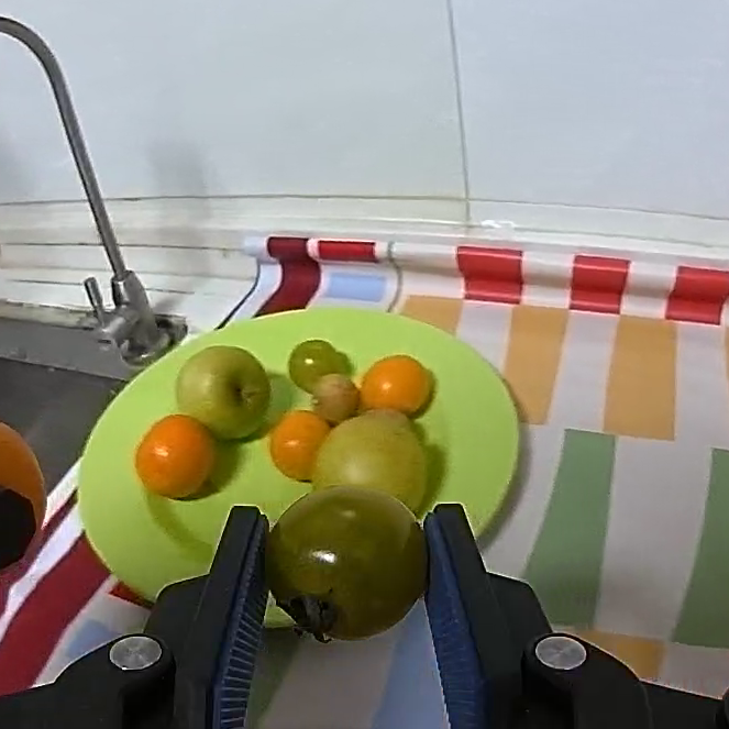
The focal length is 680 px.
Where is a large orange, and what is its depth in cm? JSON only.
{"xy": [173, 457], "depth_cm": 30.4}
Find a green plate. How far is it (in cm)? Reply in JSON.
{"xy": [155, 541], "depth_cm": 29.0}
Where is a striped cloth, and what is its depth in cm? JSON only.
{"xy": [667, 527], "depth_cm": 27.1}
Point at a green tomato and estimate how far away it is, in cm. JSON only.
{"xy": [313, 357], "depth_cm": 36.9}
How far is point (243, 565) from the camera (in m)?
0.10
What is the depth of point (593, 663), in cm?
7.0
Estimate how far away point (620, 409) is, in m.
0.34
